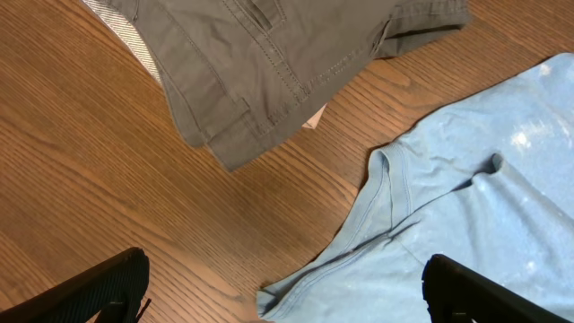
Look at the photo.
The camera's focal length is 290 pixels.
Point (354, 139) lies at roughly thirty centimetres from the camera.
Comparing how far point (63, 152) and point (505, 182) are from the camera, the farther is point (63, 152).
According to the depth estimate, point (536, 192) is twenty-eight centimetres from the camera.
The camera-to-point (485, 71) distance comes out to twenty-nine centimetres.
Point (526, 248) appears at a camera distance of twenty-eight centimetres.
